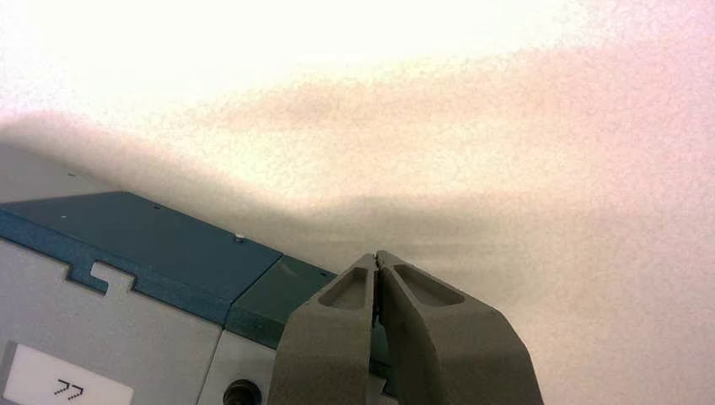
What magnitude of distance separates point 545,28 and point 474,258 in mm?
129

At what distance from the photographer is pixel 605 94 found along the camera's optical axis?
0.189 metres

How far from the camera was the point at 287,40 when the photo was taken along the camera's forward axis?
19.8cm

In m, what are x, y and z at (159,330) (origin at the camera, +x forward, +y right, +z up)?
(0.129, -0.070, -0.046)

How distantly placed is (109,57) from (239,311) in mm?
178

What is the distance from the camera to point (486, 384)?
0.070 metres

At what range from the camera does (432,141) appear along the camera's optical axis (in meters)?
0.198

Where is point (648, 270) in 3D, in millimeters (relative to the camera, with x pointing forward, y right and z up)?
(197, 165, -37)

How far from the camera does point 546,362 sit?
206 millimetres

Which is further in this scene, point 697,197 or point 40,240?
point 697,197

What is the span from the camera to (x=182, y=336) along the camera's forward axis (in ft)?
0.423

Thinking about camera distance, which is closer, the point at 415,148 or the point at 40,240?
the point at 40,240

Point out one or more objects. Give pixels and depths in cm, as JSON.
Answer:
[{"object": "small display", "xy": [59, 380], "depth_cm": 13.3}]

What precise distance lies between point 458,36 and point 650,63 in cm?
10.1

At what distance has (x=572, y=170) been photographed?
19.5 cm

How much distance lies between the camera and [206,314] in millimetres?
128

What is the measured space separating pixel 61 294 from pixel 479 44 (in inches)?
8.66
